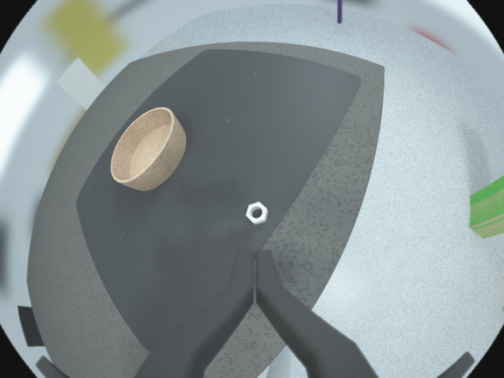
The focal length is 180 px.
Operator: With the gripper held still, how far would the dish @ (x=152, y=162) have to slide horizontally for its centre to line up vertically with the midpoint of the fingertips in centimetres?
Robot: Approx. 19.6 centimeters
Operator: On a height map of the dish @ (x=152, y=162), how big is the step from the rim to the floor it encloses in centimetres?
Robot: Approx. 3.2 centimeters
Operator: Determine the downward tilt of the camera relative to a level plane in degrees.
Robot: Approx. 65°
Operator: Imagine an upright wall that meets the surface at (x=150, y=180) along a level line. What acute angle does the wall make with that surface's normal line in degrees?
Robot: Approx. 85°
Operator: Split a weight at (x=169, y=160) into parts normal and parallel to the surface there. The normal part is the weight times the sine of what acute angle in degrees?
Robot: Approx. 6°
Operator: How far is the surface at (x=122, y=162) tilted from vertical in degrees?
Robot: Approx. 6°
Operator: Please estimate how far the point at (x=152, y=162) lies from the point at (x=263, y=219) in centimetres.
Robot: Approx. 12.6 centimeters
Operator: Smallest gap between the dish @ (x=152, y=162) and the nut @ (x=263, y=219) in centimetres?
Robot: Approx. 10.4 centimeters
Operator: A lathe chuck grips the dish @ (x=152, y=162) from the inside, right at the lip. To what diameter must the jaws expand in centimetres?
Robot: Approx. 10.6 centimeters
